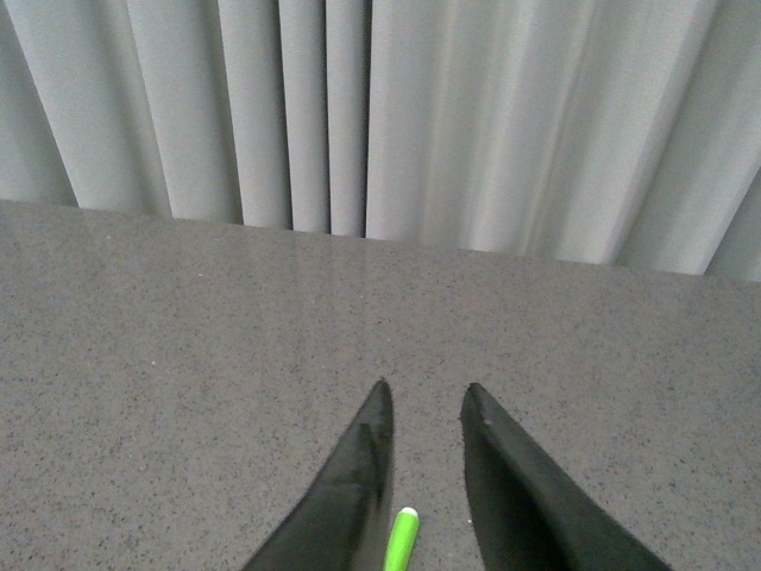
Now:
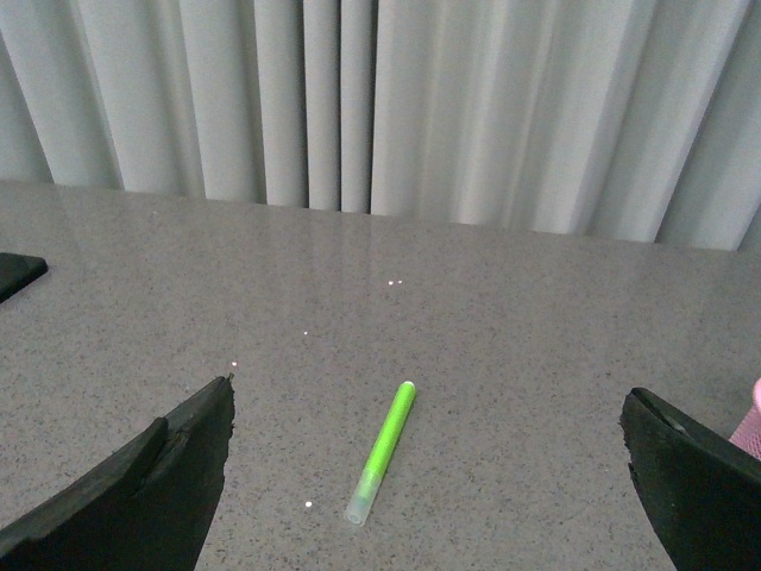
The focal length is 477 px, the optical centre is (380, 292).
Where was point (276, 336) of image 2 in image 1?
[240, 425]
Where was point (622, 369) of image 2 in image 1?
[689, 476]
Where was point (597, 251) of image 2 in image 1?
[638, 288]
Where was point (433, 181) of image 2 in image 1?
[440, 200]
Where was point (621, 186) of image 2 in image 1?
[667, 207]
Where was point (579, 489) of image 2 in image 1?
out of view
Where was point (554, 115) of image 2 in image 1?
[591, 123]
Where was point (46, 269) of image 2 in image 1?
out of view
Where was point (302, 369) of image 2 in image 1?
[270, 481]
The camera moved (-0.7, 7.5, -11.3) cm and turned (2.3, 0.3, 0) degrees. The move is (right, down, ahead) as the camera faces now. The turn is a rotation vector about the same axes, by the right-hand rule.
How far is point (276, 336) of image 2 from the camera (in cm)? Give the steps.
In image 1: (240, 425)
Lens distortion: small
Without the rotation = (240, 425) rotated by (-2.3, -0.3, 0) degrees = (236, 446)
Parallax in y = 446 − 336 = 110 px
Pixels from centre = 446 − 292 = 154 px
Depth = (focal length × move down − pixels from centre × move ahead) / parallax = (477 × 7.5 − 154 × (-11.3)) / 110 = (3577.5 − (-1740.2)) / 110 = 5317.7 / 110 = 48.3 cm
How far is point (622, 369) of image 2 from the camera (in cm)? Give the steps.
In image 1: (689, 476)
Lens distortion: small
Without the rotation = (689, 476) rotated by (-2.3, -0.3, 0) degrees = (691, 498)
Parallax in y = 498 − 369 = 129 px
Pixels from centre = 498 − 292 = 206 px
Depth = (focal length × move down − pixels from centre × move ahead) / parallax = (477 × 7.5 − 206 × (-11.3)) / 129 = (3577.5 − (-2327.8)) / 129 = 5905.3 / 129 = 45.8 cm
